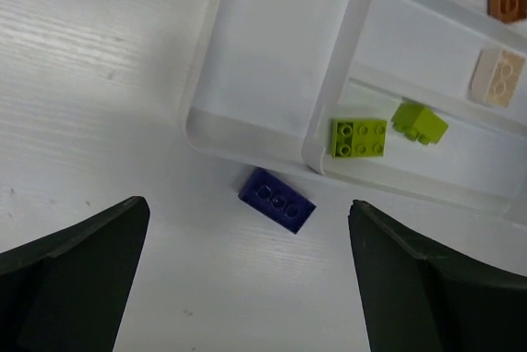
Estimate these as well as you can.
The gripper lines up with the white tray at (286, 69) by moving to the right.
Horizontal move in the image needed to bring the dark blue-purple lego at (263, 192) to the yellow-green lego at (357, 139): right.
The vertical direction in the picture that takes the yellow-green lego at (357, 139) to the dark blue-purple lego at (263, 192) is down.
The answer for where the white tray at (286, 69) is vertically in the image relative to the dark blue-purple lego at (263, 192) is up.
